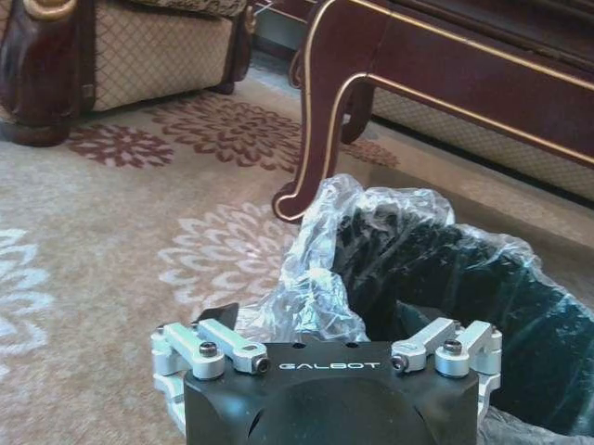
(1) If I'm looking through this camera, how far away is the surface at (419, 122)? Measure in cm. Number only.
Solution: 171.0
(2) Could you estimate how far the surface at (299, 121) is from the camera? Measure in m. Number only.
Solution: 1.408
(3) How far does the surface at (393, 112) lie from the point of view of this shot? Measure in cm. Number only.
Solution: 172.8
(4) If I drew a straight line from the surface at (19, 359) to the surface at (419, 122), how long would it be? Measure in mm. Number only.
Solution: 1708
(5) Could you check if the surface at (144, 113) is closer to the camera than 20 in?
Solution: no
